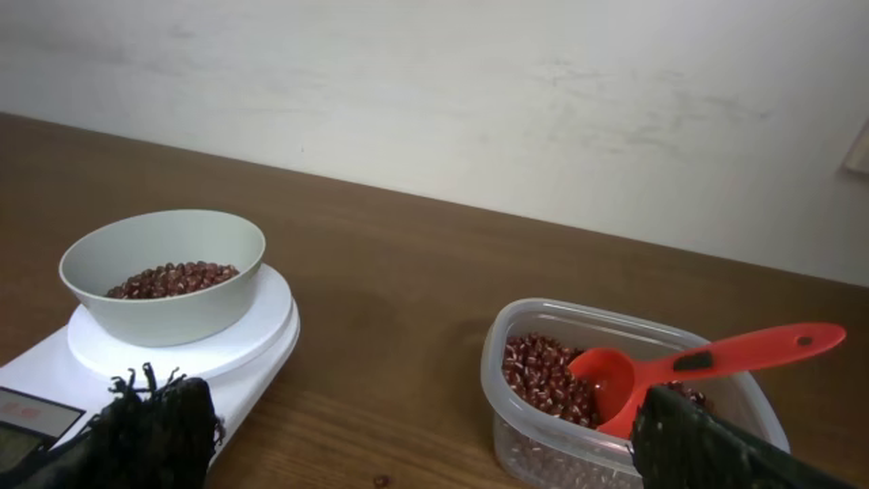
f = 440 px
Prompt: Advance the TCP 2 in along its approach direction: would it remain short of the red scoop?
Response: yep

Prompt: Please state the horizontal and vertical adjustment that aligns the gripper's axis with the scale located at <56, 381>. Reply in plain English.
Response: The gripper should go 9.1 in left and 4.6 in down.

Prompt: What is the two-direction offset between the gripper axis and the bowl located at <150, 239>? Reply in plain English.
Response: In the gripper frame, pointing the fingers straight at the bowl located at <150, 239> calls for a shift of 8.5 in left and 2.6 in down.

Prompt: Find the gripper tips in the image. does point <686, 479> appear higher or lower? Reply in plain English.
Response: Point <686, 479> is lower in the image.

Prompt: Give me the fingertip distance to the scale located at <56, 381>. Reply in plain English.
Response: Looks like 11.5 in.

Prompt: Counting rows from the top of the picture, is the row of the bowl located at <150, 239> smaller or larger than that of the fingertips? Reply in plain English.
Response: The row number is smaller for the bowl located at <150, 239>.

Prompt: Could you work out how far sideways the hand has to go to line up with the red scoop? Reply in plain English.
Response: My estimate is 5.9 in right.

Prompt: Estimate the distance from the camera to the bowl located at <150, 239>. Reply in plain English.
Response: It's 13.2 in away.

